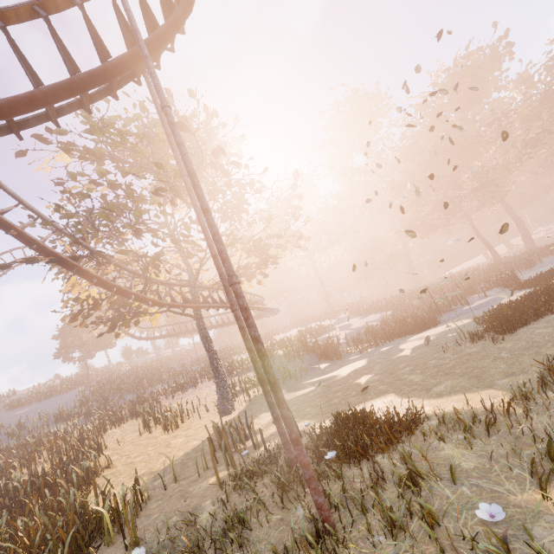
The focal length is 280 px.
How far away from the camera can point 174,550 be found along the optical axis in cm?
548

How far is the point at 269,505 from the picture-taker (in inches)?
194

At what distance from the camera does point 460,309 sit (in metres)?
20.8

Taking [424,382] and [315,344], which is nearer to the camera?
[424,382]

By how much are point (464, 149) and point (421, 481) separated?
50.1 m

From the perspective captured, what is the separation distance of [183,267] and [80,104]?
57.7 feet

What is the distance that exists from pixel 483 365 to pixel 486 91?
58.3 meters

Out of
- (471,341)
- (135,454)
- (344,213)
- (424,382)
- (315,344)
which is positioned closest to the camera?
(424,382)

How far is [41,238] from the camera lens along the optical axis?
13.8 metres

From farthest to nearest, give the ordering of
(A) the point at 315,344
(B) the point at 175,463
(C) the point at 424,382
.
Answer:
(A) the point at 315,344
(B) the point at 175,463
(C) the point at 424,382

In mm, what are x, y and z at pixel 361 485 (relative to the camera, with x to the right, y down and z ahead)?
(1348, 3326, 4426)

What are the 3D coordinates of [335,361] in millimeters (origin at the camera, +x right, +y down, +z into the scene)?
(4163, 6013, 19734)

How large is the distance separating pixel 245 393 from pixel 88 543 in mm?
11845

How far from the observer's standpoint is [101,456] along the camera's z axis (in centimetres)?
1508

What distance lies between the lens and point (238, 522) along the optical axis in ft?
15.0

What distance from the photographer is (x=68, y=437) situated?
18109 millimetres

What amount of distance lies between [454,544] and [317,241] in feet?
144

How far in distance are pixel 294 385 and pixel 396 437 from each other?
38.8 ft

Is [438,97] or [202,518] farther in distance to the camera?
[438,97]

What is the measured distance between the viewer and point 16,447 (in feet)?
66.1

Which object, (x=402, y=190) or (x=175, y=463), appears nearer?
(x=175, y=463)

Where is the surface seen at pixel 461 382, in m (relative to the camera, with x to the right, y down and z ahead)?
(4.83, 2.75, 7.25)

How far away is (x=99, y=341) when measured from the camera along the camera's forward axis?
155 feet
